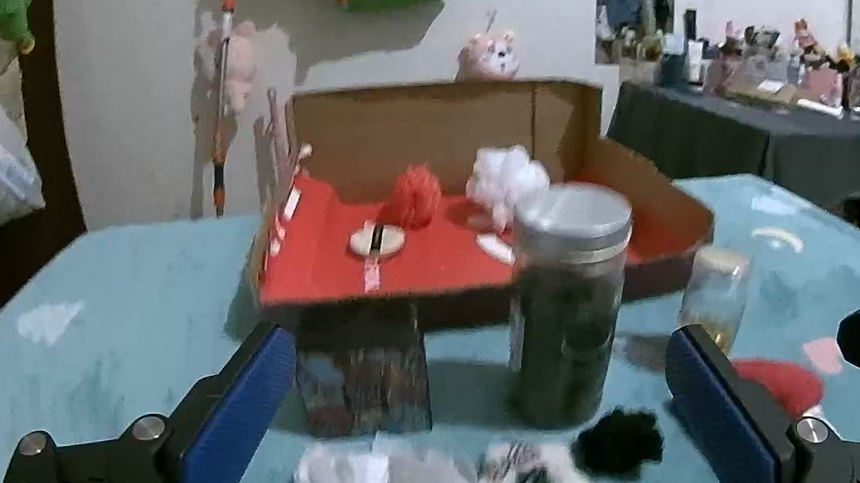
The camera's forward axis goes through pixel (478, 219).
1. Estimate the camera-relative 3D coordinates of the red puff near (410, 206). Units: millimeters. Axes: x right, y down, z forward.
(-65, 11, 464)
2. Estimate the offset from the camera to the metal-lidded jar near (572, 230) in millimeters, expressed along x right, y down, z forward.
(40, 15, 197)
